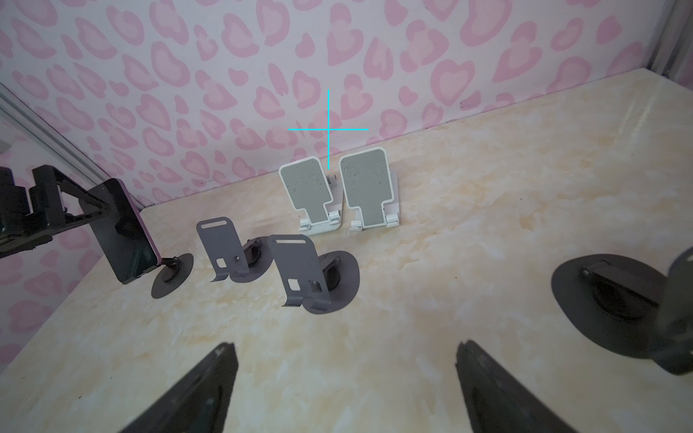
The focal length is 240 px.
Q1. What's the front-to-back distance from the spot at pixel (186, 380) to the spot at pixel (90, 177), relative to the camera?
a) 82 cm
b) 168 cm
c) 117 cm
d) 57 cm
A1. d) 57 cm

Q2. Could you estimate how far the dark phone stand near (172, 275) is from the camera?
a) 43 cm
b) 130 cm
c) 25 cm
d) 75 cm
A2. a) 43 cm

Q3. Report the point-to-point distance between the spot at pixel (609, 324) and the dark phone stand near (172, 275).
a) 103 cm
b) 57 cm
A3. b) 57 cm

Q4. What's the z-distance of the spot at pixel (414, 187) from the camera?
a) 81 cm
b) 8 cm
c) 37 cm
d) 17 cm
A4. c) 37 cm

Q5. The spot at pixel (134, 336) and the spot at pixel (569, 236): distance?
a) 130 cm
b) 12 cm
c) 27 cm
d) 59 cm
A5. d) 59 cm

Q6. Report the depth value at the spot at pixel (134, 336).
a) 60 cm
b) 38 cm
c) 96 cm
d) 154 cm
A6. b) 38 cm

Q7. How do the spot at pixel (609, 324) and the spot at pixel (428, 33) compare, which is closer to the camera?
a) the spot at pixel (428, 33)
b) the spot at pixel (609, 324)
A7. b) the spot at pixel (609, 324)

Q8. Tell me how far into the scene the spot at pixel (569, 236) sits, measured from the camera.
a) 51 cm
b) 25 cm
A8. b) 25 cm

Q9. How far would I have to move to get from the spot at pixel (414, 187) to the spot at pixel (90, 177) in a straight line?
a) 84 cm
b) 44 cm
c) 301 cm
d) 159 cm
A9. a) 84 cm

